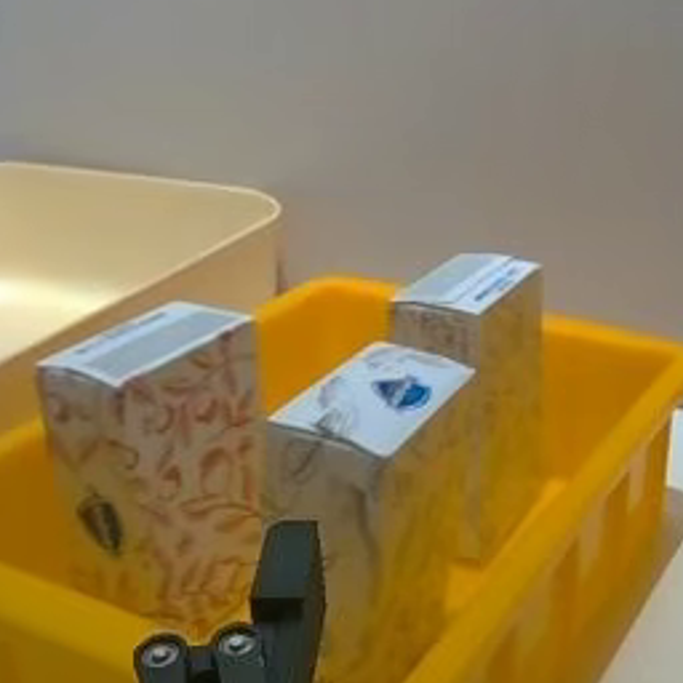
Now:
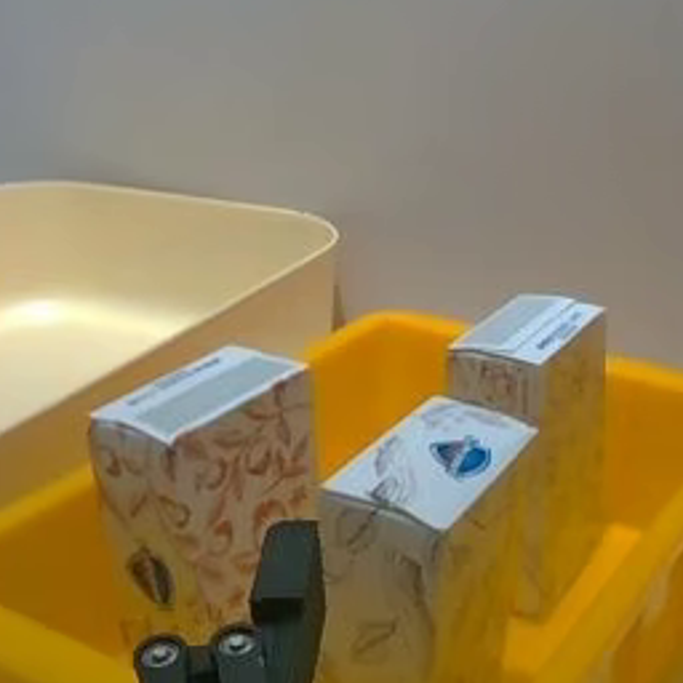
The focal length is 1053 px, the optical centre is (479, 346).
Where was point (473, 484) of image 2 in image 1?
[414, 416]
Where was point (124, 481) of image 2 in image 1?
[73, 427]
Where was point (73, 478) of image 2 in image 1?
[22, 429]
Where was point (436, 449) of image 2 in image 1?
[377, 386]
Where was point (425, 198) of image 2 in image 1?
[365, 170]
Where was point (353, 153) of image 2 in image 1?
[293, 127]
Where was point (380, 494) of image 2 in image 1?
[324, 425]
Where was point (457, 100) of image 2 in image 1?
[395, 72]
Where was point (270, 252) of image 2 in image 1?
[212, 226]
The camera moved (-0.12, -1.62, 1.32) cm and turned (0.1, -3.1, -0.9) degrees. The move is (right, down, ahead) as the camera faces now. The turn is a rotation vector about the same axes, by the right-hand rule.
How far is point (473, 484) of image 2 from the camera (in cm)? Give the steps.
Same point in image 1: (414, 416)
Lens distortion: small
Corrected for the turn = (414, 416) rotated by (-0.1, 3.1, 0.9) degrees = (470, 417)
Parallax in y = 417 - 484 = -67 px
Pixels from centre = 417 - 346 = 71 px
Depth = (focal length × move down - pixels from centre × move ahead) / parallax = (1053 × (-1.62) - 71 × 1.32) / (-67) = (-1705.86 - 93.72) / (-67) = -1799.58 / (-67) = 26.9 cm
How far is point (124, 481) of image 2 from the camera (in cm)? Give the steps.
Same point in image 1: (73, 427)
Lens distortion: small
Corrected for the turn = (73, 427) rotated by (-0.1, 3.1, 0.9) degrees = (136, 421)
Parallax in y = 421 - 481 = -60 px
Pixels from centre = 421 - 346 = 75 px
Depth = (focal length × move down - pixels from centre × move ahead) / parallax = (1053 × (-1.62) - 75 × 1.32) / (-60) = (-1705.86 - 99) / (-60) = -1804.86 / (-60) = 30.1 cm
